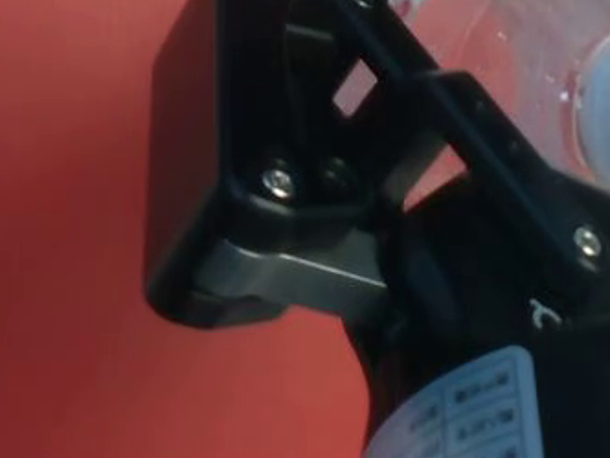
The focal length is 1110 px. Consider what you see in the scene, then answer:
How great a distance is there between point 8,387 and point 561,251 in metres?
0.266

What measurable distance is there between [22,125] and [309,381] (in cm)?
13.5

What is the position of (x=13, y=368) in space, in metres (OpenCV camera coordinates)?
(-0.093, 0.044, 0.372)

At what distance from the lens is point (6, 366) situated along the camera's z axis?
1.217ft

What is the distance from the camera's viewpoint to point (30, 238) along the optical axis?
0.368 metres

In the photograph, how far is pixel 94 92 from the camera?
0.368 m

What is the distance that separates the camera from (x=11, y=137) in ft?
1.185

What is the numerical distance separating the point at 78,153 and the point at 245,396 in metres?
0.104

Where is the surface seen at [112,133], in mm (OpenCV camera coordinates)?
(-63, -32, 372)

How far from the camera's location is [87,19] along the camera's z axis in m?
0.364

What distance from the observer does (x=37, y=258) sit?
369 mm

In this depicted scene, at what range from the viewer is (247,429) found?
40.3 centimetres

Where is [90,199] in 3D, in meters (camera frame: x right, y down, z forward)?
(-0.070, -0.010, 0.372)

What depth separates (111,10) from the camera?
1.200 ft

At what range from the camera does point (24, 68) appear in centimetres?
36.0

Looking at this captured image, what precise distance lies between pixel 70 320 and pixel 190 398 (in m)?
0.050
